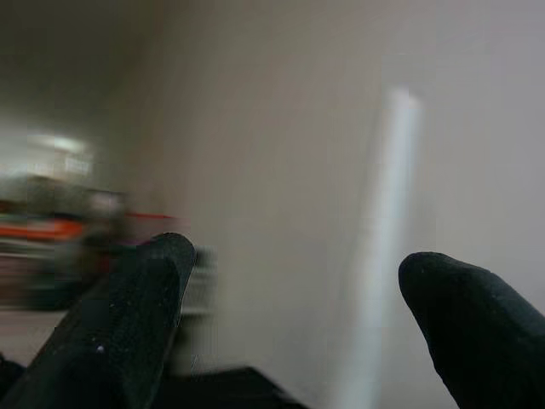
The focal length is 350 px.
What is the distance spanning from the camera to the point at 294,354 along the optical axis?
84.6 cm

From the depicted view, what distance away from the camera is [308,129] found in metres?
0.917

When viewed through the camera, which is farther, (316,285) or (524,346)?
(316,285)

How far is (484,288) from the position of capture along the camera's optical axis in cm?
7.0

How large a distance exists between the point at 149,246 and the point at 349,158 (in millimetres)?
759

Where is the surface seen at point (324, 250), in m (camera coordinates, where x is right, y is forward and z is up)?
(0.116, 0.822, -0.113)

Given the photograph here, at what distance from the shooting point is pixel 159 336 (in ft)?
0.239

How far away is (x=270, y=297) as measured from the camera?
3.066ft

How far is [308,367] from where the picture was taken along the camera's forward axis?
0.809 metres

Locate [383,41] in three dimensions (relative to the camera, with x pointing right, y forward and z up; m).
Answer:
(0.253, 0.802, 0.375)

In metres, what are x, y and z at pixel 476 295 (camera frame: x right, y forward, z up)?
(0.041, 0.070, -0.019)

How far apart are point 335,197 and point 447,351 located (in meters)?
0.751

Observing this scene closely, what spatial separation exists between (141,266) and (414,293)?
7.0cm

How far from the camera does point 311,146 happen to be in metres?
0.902

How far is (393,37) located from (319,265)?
55.3 cm

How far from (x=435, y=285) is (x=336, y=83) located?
2.803ft

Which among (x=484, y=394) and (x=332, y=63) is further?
(x=332, y=63)

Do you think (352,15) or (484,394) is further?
(352,15)

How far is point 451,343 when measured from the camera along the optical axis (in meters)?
0.075

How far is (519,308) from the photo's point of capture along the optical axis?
6.5 cm

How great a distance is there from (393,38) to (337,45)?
0.150 metres
